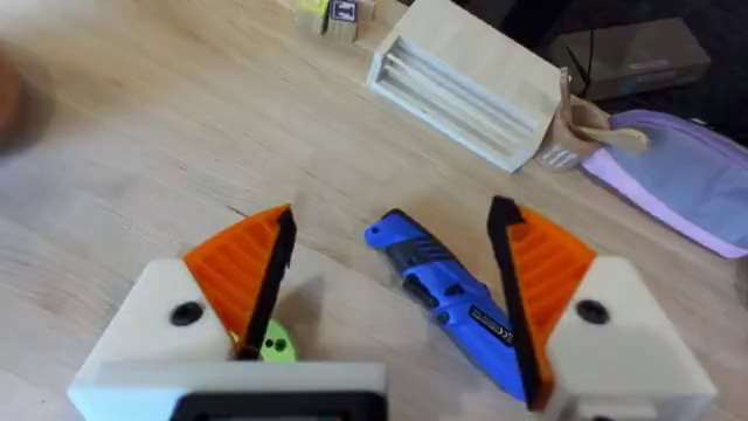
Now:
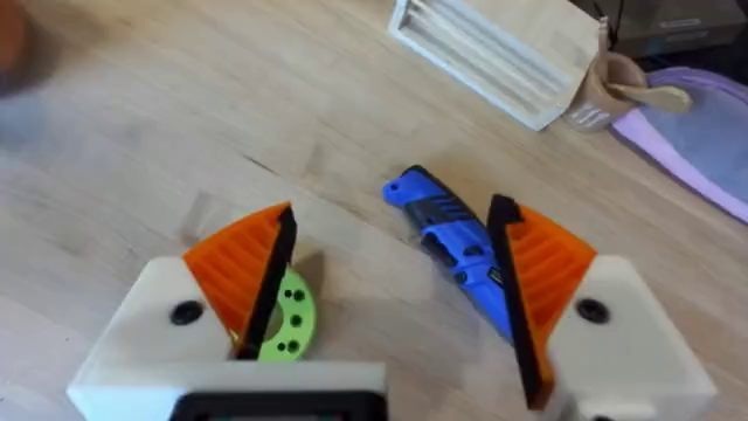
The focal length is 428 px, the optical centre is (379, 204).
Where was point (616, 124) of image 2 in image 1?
[585, 164]
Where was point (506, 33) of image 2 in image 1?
[475, 83]
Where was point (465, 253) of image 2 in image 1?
[446, 293]
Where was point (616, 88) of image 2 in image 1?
[581, 130]
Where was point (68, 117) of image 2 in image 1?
[57, 175]
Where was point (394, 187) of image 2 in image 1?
[375, 231]
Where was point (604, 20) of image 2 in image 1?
[564, 70]
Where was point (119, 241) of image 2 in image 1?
[103, 295]
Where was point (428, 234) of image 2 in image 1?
[409, 275]
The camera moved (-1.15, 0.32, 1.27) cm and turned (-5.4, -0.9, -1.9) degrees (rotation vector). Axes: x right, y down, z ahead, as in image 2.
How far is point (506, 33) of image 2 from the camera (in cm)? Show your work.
Same point in image 1: (475, 83)
Lens distortion: small
Corrected for the turn = (475, 83) rotated by (5.4, 0.9, 1.9) degrees = (490, 41)
Disparity in x = 490 − 506 = -16 px
Pixels from centre = 490 − 379 = 111 px
Depth = (focal length × move right − pixels from centre × move ahead) ÷ disparity = (428 × (-1.15) − 111 × 1.27) ÷ (-16) = (-492.2 − 140.97) ÷ (-16) = -633.17 ÷ (-16) = 39.6 cm
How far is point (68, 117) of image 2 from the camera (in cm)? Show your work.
Same point in image 1: (57, 175)
Lens distortion: small
Corrected for the turn = (57, 175) rotated by (5.4, 0.9, 1.9) degrees = (65, 124)
Disparity in y = 124 − 117 = 7 px, too small to triangulate
Estimated depth ≈ 35.2 cm
